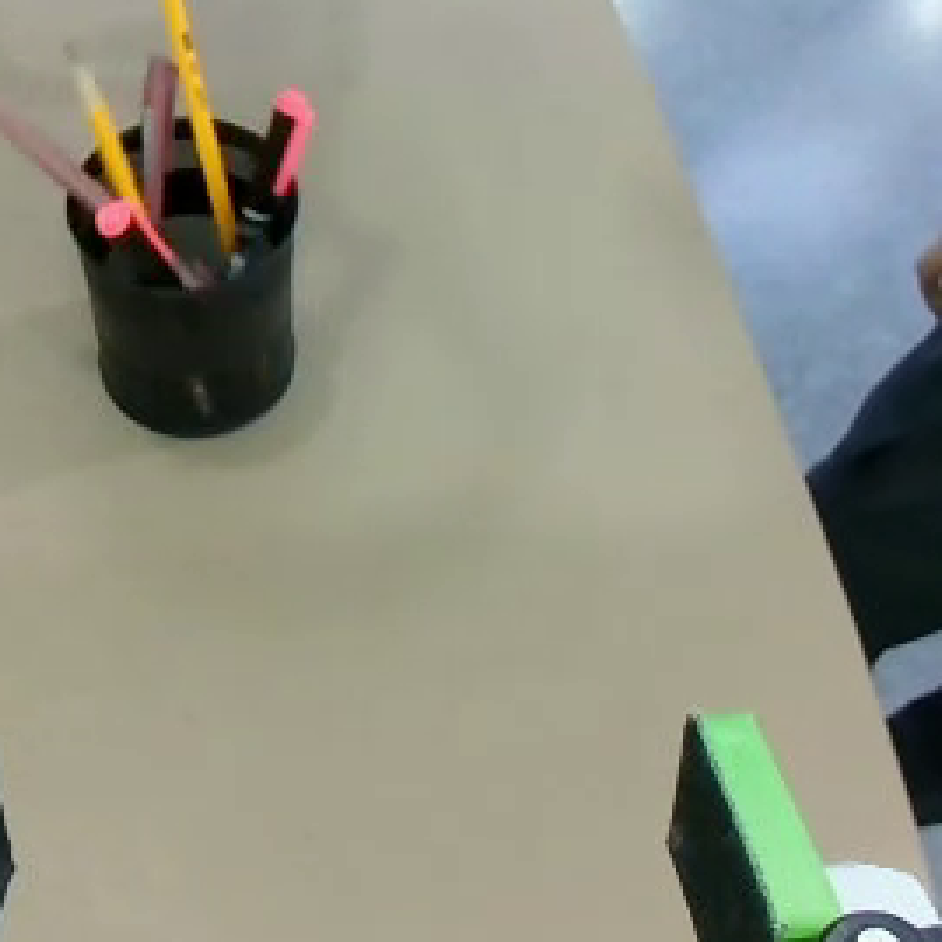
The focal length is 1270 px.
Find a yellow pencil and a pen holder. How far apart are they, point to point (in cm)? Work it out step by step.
Yellow pencil: at (120, 169), depth ≈ 43.6 cm
Pen holder: at (197, 362), depth ≈ 46.6 cm
Gap across the image ≈ 7.1 cm
Depth gap = 46.6 − 43.6 = 3.0 cm
Distance = √(gap across the image² + depth gap²) = √(7.1² + 3.0²) = 7.7 cm
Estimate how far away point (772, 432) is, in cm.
51.7
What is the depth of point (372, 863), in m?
0.42
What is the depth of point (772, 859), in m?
0.11
